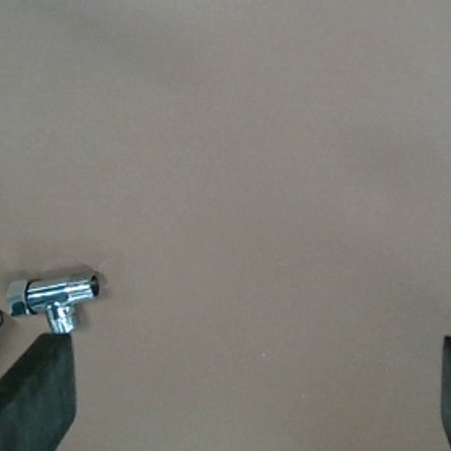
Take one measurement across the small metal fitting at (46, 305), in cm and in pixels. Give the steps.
Actual span ~ 5.0 cm
Edges: (9, 310), (83, 302)
Span in the image = sqrt((83 - 9)**2 + (310 - 302)**2) = 74 px
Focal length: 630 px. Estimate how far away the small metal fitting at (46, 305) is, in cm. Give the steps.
Depth = focal length * actual span / span in the image = 630 * 5.0 / 74 = 42.6 cm
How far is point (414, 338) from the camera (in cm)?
44.2
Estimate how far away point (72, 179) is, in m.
0.43
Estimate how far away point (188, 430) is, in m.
0.46
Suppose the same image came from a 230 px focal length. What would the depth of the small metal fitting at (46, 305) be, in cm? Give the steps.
Depth = focal length * actual span / span in the image = 230 * 5.0 / 74 = 15.5 cm
